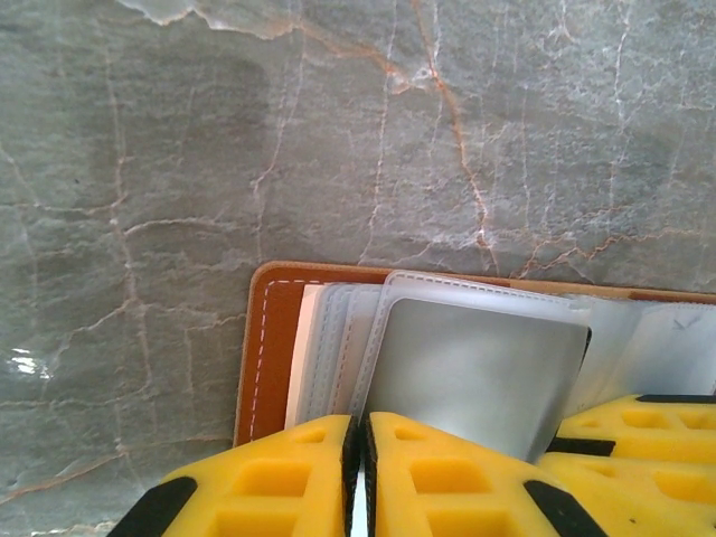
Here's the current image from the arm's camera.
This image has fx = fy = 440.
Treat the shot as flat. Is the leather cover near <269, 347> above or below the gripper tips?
The leather cover near <269, 347> appears above the gripper tips in the shot.
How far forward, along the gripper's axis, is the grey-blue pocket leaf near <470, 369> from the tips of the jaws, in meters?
0.009 m.
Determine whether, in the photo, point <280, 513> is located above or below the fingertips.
In the photo, point <280, 513> is below the fingertips.
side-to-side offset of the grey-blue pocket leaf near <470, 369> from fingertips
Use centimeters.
My estimate is 2.5 cm right.
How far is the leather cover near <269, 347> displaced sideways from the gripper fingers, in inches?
Around 0.7 in left.
